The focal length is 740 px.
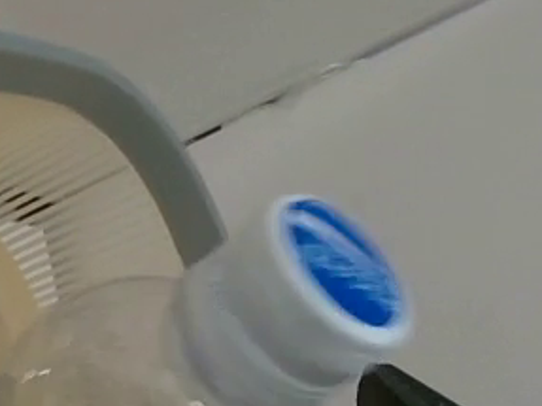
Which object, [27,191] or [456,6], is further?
[456,6]

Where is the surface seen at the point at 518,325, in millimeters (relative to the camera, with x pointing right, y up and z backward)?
(181, -92, -563)

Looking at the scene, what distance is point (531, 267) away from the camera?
56.8 centimetres

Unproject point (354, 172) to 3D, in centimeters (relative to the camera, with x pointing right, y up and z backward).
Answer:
(6.8, 2.4, -64.1)

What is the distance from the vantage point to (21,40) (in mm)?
255

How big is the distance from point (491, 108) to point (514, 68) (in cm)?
3.3

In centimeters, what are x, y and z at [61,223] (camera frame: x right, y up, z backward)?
(-9.9, -1.0, -34.5)

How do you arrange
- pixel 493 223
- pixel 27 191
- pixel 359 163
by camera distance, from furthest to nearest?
pixel 359 163 > pixel 493 223 > pixel 27 191

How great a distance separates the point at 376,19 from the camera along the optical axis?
60.8 cm

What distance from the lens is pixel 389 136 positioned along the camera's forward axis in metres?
0.635

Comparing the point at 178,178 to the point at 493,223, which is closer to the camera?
the point at 178,178

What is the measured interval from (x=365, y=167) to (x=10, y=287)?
0.360 m

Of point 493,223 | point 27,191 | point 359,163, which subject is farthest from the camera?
point 359,163

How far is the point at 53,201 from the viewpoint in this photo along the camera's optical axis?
1.107 feet

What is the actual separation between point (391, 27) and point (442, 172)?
4.86 inches

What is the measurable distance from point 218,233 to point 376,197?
305 mm

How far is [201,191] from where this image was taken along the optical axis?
34.1cm

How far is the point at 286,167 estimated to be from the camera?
0.667 metres

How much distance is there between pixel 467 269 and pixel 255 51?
9.24 inches

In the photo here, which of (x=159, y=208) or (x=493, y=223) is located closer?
(x=159, y=208)

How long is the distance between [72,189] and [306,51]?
332 mm

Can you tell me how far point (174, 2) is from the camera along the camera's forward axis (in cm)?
51.2

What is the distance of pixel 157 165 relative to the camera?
0.334m
